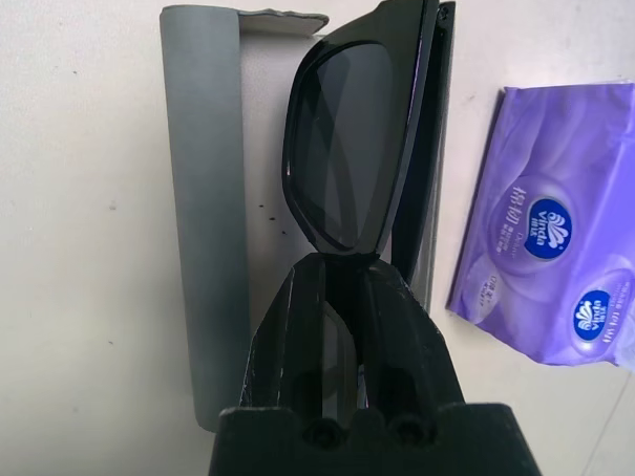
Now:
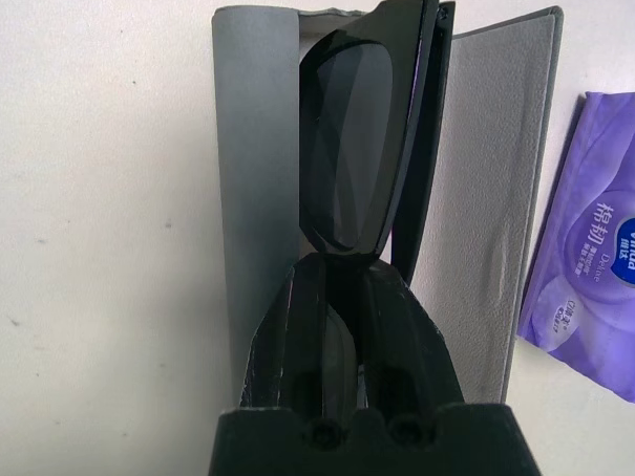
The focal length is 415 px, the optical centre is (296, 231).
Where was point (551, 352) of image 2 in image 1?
[478, 324]
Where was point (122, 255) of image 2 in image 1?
[68, 236]
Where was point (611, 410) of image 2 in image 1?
[541, 380]
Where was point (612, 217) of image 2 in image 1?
[525, 199]
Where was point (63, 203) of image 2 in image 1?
[8, 187]
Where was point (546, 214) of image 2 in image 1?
[474, 198]
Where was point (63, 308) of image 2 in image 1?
[10, 288]
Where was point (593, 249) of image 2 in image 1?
[510, 228]
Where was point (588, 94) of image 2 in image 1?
[506, 89]
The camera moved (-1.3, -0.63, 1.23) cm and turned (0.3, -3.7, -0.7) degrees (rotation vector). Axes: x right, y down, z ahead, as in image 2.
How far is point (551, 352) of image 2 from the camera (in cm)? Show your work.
In image 1: (478, 324)
Lens distortion: small
Corrected for the turn = (478, 324) rotated by (-0.3, 3.7, 0.7) degrees = (510, 332)
Parallax in x = 510 - 551 = -41 px
Pixels from centre = 510 - 296 = 214 px
Depth = (focal length × move right - pixels from centre × move ahead) / parallax = (415 × (-1.3) - 214 × 1.23) / (-41) = (-539.5 - 263.22) / (-41) = -802.72 / (-41) = 19.6 cm
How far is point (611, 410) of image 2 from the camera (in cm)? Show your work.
In image 1: (541, 380)
Lens distortion: small
Corrected for the turn = (541, 380) rotated by (-0.3, 3.7, 0.7) degrees = (577, 392)
Parallax in x = 577 - 611 = -34 px
Pixels from centre = 577 - 296 = 281 px
Depth = (focal length × move right - pixels from centre × move ahead) / parallax = (415 × (-1.3) - 281 × 1.23) / (-34) = (-539.5 - 345.63) / (-34) = -885.13 / (-34) = 26.0 cm
